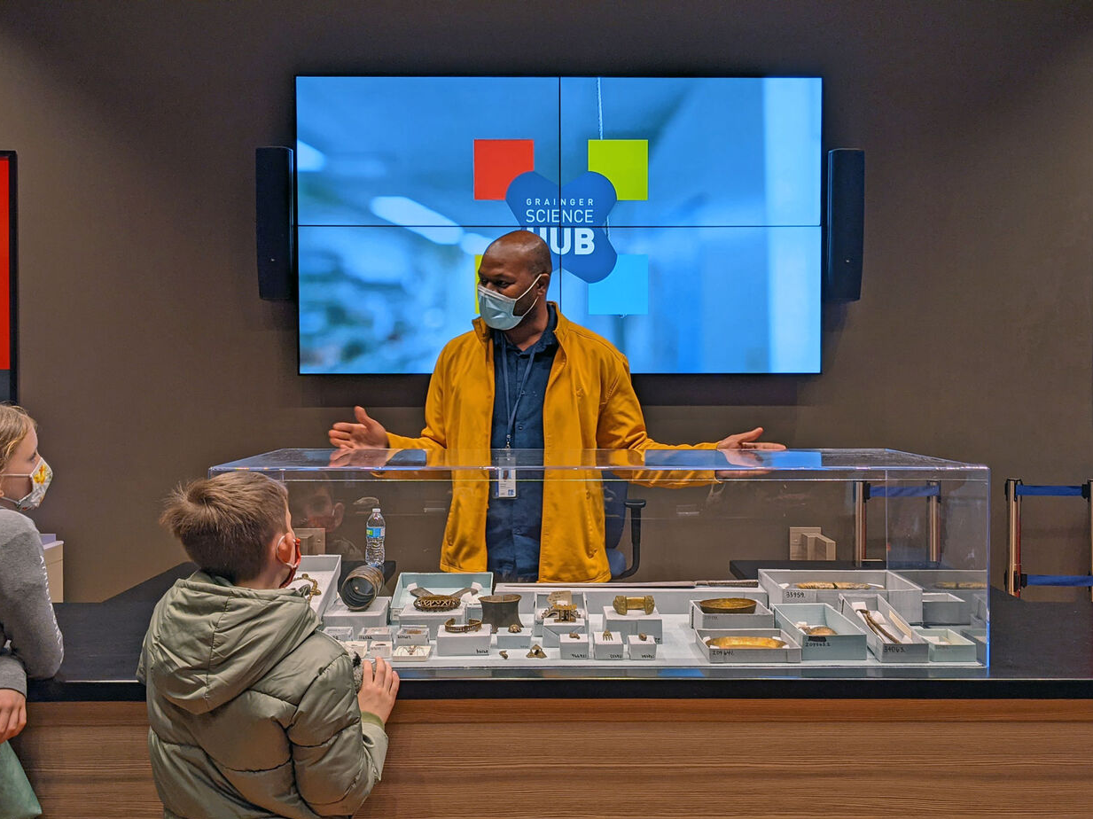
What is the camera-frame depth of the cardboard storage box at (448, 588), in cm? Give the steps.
Edges: (394, 592), (493, 575)
Physical size across the view ≈ 22.3 cm
Size in the image = sqrt((493 - 394)^2 + (592 - 575)^2) = 100 px
Focal length ≈ 830 px
Depth = focal length * physical size / size in the image = 830 * 22.3 / 100 = 185.1 cm
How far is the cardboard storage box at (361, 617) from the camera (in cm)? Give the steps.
Edges: (323, 615), (389, 611)
Physical size across the view ≈ 13.7 cm
Size in the image = sqrt((389 - 323)^2 + (615 - 611)^2) = 66 px
Depth = focal length * physical size / size in the image = 830 * 13.7 / 66 = 172.3 cm
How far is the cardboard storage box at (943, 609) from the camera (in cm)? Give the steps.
Edges: (922, 609), (968, 609)
Physical size across the view ≈ 9.4 cm
Size in the image = 968 - 922 = 46 px
Depth = focal length * physical size / size in the image = 830 * 9.4 / 46 = 169.6 cm
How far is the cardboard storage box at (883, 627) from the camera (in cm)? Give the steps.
Edges: (845, 592), (913, 662)
Physical size across the view ≈ 19.0 cm
Size in the image = sqrt((913 - 845)^2 + (662 - 592)^2) = 98 px
Depth = focal length * physical size / size in the image = 830 * 19.0 / 98 = 160.9 cm
